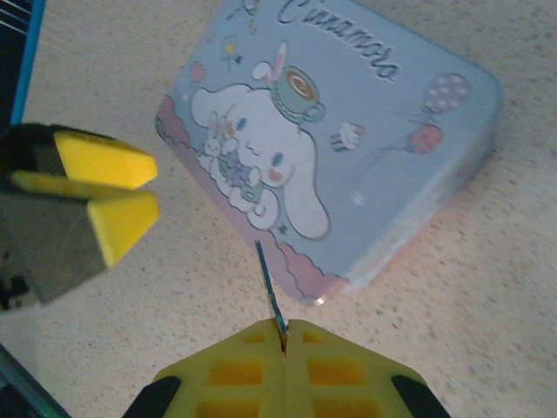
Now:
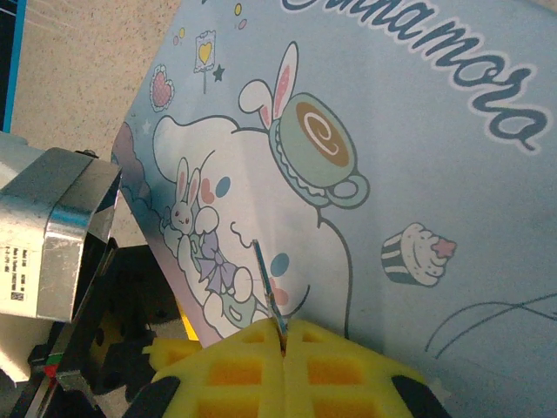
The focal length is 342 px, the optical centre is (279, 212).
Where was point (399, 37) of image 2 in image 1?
[338, 36]
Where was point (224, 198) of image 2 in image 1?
[242, 130]
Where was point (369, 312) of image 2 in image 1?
[325, 170]
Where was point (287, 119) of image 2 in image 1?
[281, 81]
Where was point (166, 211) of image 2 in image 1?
[201, 145]
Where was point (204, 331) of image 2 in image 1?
[228, 212]
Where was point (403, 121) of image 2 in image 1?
[340, 75]
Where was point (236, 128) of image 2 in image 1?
[249, 89]
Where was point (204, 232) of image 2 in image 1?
[228, 152]
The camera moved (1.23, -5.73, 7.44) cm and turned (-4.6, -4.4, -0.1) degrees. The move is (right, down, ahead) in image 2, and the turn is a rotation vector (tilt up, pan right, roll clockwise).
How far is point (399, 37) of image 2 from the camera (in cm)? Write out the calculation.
Same point in image 1: (338, 36)
Lens distortion: small
Corrected for the turn = (338, 36) rotated by (4.6, 4.4, 0.1) degrees = (369, -4)
Parallax in y = -4 - 37 = -41 px
Pixels from centre = -4 - 212 = -216 px
Depth = (focal length · move down - pixels from centre · move ahead) / parallax = (342 · (-5.73) - (-216) · 7.44) / (-41) = (-1959.66 - (-1607.04)) / (-41) = -352.62 / (-41) = 8.6 cm
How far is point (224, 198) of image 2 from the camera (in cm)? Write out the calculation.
Same point in image 1: (242, 130)
Lens distortion: small
Corrected for the turn = (242, 130) rotated by (4.6, 4.4, 0.1) degrees = (268, 101)
Parallax in y = 101 - 198 = -97 px
Pixels from centre = 101 - 212 = -111 px
Depth = (focal length · move down - pixels from centre · move ahead) / parallax = (342 · (-5.73) - (-111) · 7.44) / (-97) = (-1959.66 - (-825.84)) / (-97) = -1133.82 / (-97) = 11.7 cm
